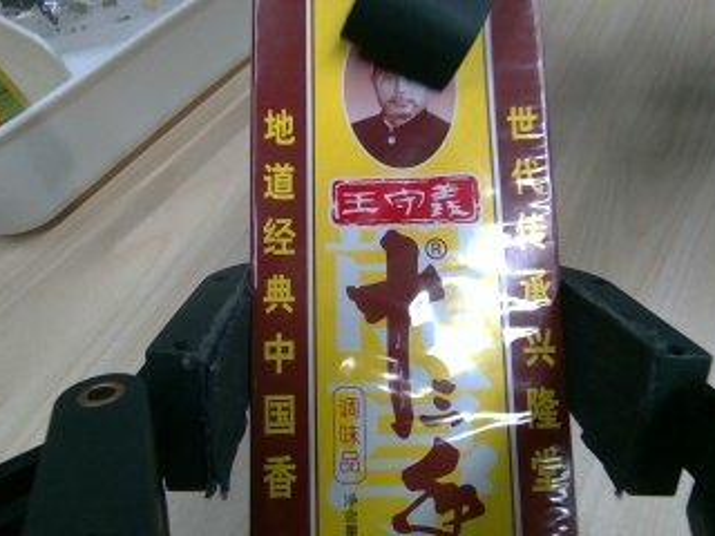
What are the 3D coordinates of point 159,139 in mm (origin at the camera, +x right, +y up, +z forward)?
(-93, 61, 228)

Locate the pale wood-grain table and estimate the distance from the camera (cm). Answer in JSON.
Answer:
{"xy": [691, 168], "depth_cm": 22.0}

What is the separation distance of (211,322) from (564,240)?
169 millimetres

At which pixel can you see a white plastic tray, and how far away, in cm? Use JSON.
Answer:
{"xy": [43, 144], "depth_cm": 17.4}

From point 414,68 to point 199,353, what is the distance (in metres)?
0.06

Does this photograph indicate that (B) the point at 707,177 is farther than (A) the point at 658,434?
Yes

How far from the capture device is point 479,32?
0.08 metres

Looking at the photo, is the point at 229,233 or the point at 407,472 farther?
the point at 229,233

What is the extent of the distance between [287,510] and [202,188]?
167 mm

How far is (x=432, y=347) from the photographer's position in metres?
0.08

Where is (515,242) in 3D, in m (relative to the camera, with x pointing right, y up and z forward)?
(0.027, 0.004, 0.083)

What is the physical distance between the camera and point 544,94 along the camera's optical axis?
0.09 m

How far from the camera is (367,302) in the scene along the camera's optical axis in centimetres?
8.1

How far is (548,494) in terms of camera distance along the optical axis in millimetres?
74

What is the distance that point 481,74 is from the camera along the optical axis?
0.287ft

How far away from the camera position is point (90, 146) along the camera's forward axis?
193 millimetres

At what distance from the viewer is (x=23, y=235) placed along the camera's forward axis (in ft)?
0.66

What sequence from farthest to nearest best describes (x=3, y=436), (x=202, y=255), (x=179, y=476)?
(x=202, y=255) → (x=3, y=436) → (x=179, y=476)

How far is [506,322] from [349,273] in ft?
0.09
